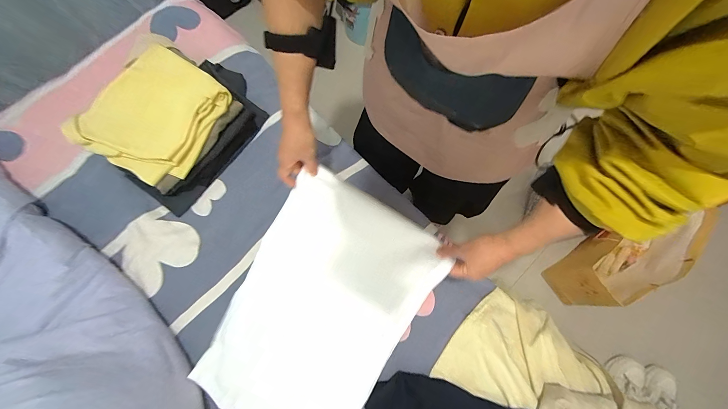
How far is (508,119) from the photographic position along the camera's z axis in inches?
18.28

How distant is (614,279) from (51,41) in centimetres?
202.2

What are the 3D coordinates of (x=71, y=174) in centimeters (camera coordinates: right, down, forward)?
(-71.5, -7.3, 75.2)

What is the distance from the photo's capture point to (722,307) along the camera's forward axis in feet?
4.33

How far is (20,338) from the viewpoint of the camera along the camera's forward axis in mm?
528

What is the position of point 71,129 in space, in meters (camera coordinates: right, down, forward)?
(-0.579, -0.148, 0.609)

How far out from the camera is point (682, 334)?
133.8 centimetres

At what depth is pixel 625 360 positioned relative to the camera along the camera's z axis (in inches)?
40.00

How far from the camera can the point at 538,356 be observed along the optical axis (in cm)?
63.1

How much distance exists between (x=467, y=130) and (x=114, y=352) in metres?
0.74

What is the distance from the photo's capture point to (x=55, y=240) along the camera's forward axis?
2.100 feet

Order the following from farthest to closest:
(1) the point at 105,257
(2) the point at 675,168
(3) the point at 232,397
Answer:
(1) the point at 105,257 > (3) the point at 232,397 > (2) the point at 675,168

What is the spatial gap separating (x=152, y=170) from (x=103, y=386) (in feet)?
1.28

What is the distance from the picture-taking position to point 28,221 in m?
0.64

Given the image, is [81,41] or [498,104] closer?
[498,104]

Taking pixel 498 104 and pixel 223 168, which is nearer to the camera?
pixel 498 104

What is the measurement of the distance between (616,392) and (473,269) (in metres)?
0.50

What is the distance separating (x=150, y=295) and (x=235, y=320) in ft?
0.69

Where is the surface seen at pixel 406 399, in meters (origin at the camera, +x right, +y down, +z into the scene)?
(0.085, 0.394, 0.619)

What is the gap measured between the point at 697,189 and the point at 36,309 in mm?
947

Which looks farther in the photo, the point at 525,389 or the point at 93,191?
the point at 93,191

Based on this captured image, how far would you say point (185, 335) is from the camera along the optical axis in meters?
0.65

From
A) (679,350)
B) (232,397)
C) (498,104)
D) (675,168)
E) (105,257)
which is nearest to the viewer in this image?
(675,168)
